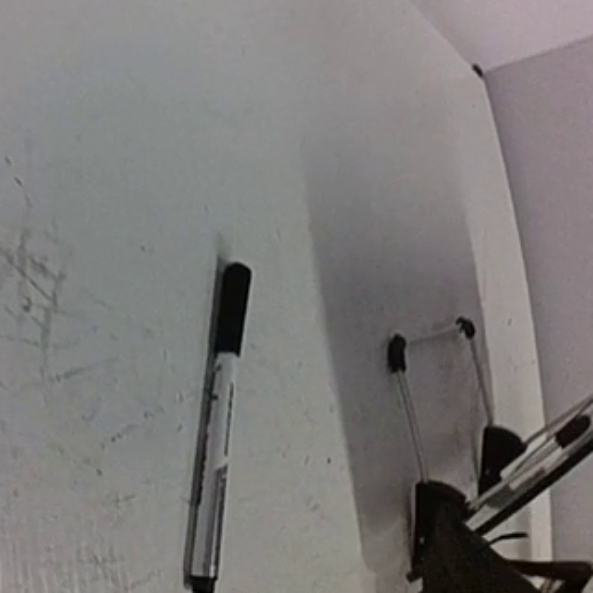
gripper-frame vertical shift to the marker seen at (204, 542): down by 130 millimeters
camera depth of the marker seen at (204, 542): 239 millimeters
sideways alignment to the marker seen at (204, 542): left by 4 millimeters
